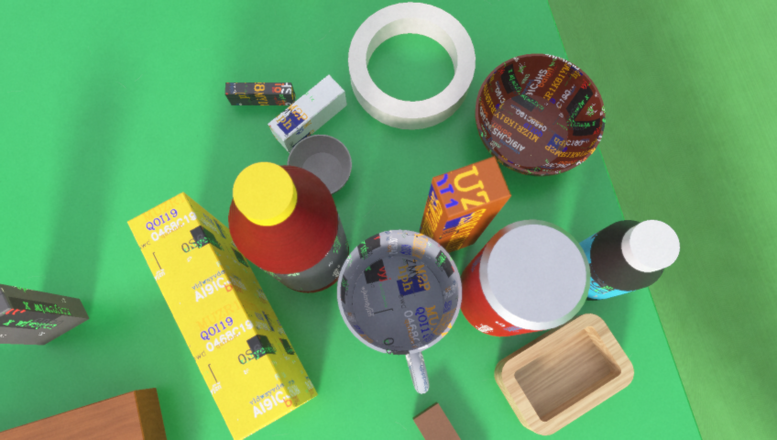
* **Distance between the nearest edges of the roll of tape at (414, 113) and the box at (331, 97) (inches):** 0.4
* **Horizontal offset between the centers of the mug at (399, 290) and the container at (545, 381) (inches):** 5.2
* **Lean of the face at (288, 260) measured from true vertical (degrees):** 27
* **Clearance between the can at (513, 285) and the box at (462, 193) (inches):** 0.4
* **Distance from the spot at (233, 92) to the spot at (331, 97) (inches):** 3.2
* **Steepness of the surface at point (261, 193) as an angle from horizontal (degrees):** 0
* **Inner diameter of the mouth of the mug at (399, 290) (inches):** 3.1
